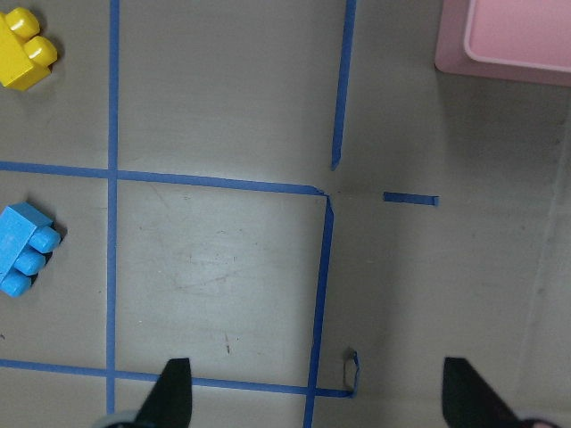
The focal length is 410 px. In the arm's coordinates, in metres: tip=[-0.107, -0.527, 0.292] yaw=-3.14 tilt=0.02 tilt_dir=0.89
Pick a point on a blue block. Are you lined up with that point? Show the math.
Blue block: pixel (28, 236)
Going straight down, the gripper lands at: (304, 232)
Offset right in the picture ~ -0.290 m
Offset up in the picture ~ 0.004 m
Picture right, in the arm's axes = (cos(yaw), sin(yaw)) = (cos(-3.14), sin(-3.14)) = (-1.000, -0.002)
Picture up, in the arm's axes = (-sin(yaw), cos(yaw)) = (0.002, -1.000)
Move = offset right * picture right + offset up * picture up = -0.290 * (-1.000, -0.002) + 0.004 * (0.002, -1.000) = (0.290, -0.003) m
Target = tip + move = (-0.107, -0.527) + (0.290, -0.003) = (0.183, -0.530) m
Distance to move = sqrt(0.290**2 + (-0.003)**2) = 0.290 m
Lined up (within 0.02 m)? 0.290 >= 0.02, so no
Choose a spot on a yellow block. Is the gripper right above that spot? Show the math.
Yellow block: pixel (27, 55)
Going straight down, the gripper lands at: (304, 232)
Offset right in the picture ~ -0.270 m
Offset up in the picture ~ 0.185 m
Picture right, in the arm's axes = (cos(yaw), sin(yaw)) = (cos(-3.14), sin(-3.14)) = (-1.000, -0.002)
Picture up, in the arm's axes = (-sin(yaw), cos(yaw)) = (0.002, -1.000)
Move = offset right * picture right + offset up * picture up = -0.270 * (-1.000, -0.002) + 0.185 * (0.002, -1.000) = (0.270, -0.184) m
Target = tip + move = (-0.107, -0.527) + (0.270, -0.184) = (0.163, -0.711) m
Distance to move = sqrt(0.270**2 + (-0.184)**2) = 0.327 m
Lined up (within 0.02 m)? 0.327 >= 0.02, so no
